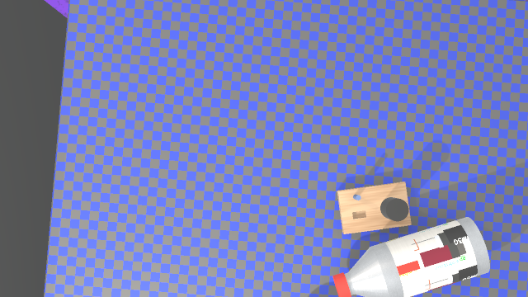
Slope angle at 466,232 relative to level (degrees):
41
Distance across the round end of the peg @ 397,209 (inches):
1.0
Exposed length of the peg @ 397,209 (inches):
1.5
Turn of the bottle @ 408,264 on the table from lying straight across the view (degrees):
17
